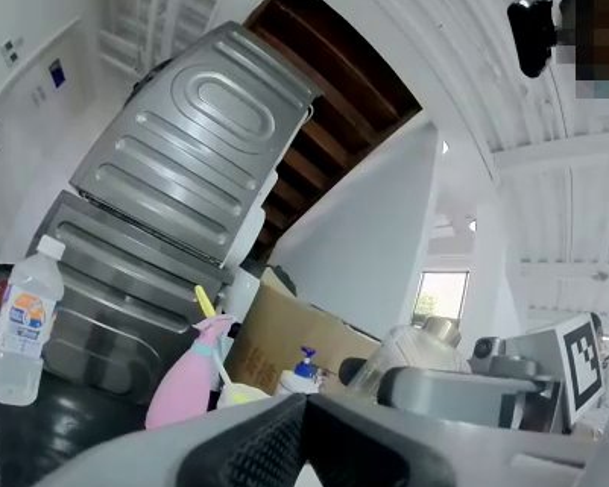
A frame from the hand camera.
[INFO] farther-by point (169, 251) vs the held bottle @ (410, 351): 0.437 m
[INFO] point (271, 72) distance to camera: 0.787 m
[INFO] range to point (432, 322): 0.141 m
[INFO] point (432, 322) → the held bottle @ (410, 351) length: 0.032 m
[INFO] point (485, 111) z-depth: 1.385 m
